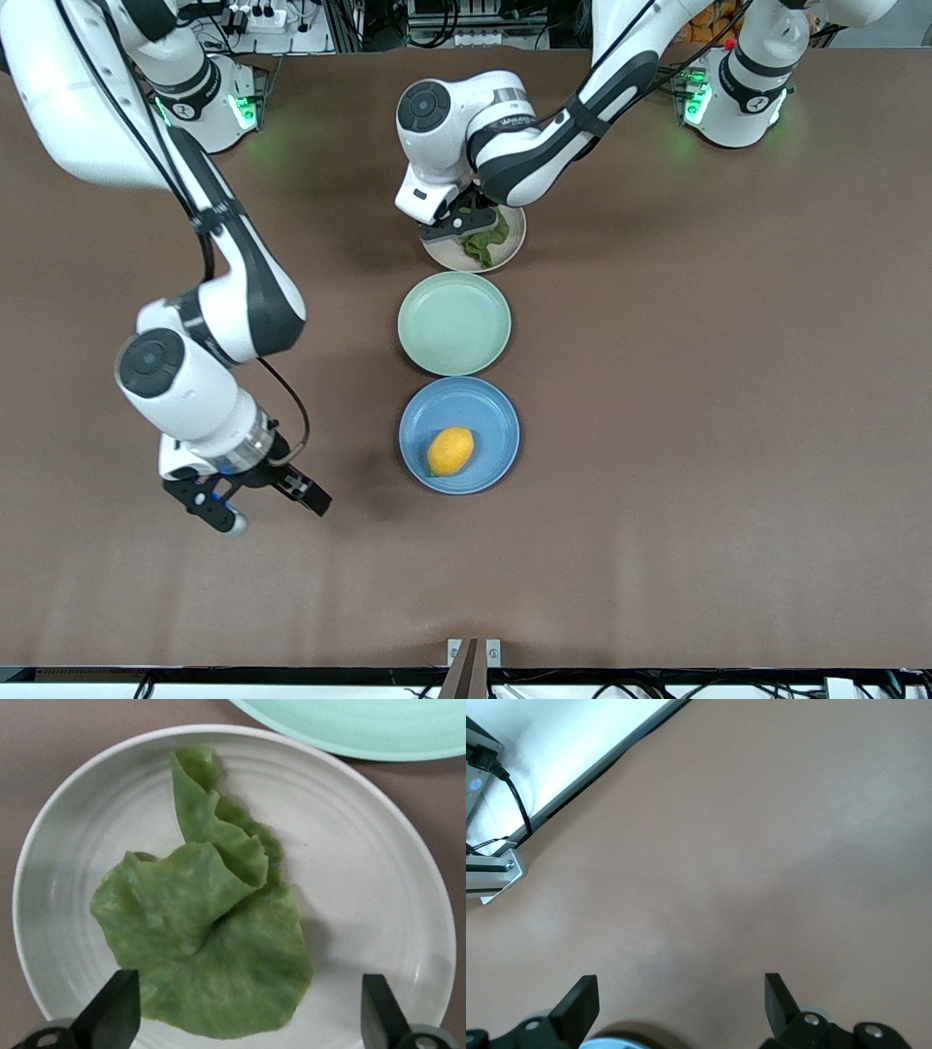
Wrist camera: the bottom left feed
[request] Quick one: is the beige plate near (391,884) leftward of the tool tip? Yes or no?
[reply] No.
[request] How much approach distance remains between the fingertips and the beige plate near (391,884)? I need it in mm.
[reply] 35
